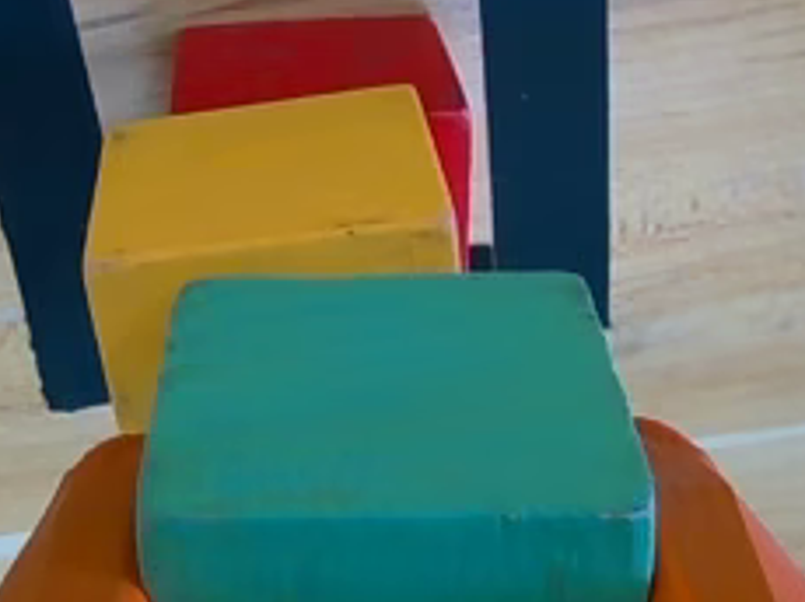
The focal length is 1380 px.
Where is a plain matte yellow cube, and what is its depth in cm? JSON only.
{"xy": [323, 183], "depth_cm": 15.5}
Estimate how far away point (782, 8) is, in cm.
21.6
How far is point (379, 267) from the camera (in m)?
0.149
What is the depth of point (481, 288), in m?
0.133
